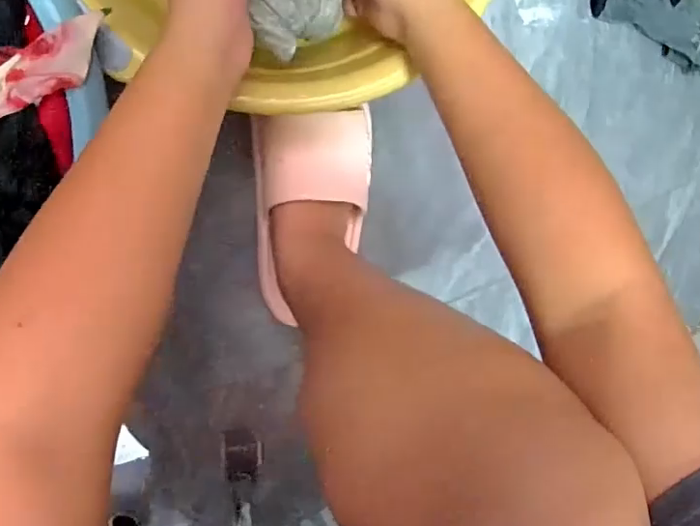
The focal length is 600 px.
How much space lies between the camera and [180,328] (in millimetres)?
676

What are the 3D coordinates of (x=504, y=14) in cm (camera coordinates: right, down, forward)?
(16.8, -24.1, 55.5)

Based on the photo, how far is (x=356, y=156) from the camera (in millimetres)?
520

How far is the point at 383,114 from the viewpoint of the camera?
1.881ft

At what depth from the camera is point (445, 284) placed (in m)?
0.64

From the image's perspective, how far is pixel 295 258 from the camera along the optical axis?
0.48 metres

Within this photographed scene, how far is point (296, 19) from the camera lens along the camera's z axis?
393mm

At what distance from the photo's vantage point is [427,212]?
2.021ft

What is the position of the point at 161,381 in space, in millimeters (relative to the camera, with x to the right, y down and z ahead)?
(-218, 144, 673)

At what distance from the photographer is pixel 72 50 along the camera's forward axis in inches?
13.08

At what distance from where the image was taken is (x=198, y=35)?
298 mm
